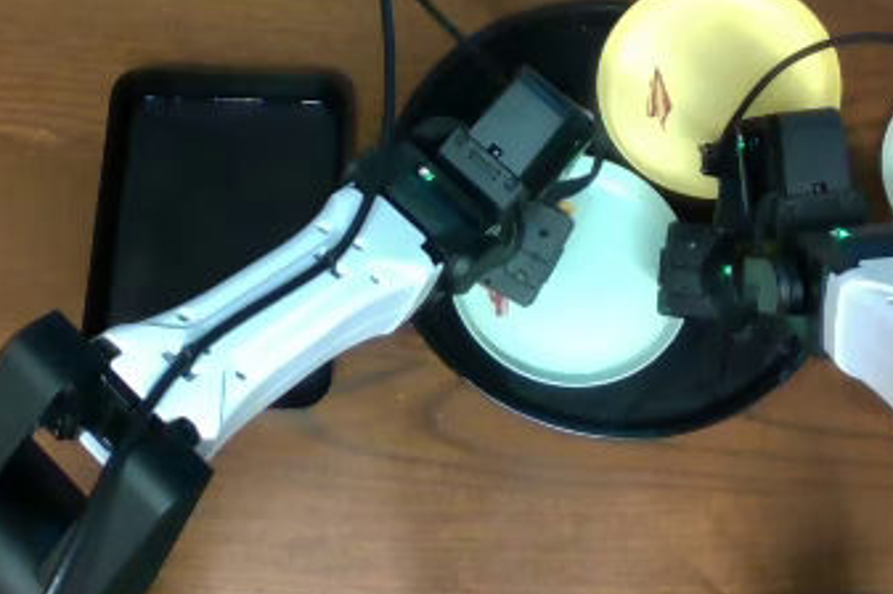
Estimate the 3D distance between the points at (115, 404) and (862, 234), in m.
0.42
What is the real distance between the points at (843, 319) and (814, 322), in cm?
2.9
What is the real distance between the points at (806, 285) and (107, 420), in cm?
38.4
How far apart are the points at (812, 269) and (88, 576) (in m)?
0.41
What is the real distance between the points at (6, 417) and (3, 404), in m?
0.005
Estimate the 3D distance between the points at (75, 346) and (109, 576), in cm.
8.7
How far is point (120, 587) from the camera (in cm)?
46.5
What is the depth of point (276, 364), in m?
0.50
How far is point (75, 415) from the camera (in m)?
0.49
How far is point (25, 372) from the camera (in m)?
0.45
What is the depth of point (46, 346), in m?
0.46
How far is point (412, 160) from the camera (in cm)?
62.1
